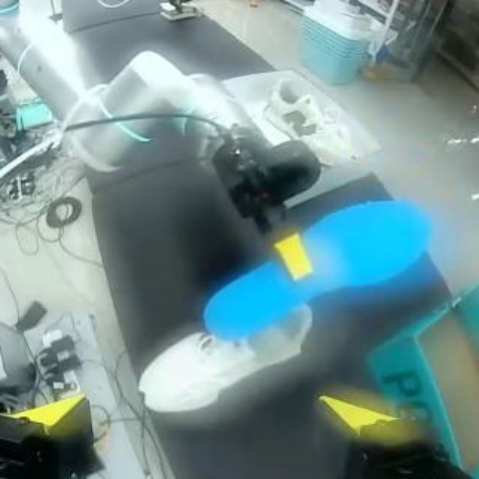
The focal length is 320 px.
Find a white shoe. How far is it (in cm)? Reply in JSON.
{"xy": [185, 380], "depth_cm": 43.4}
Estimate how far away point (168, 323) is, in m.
0.549
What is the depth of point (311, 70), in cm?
220.9
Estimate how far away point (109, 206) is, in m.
0.643
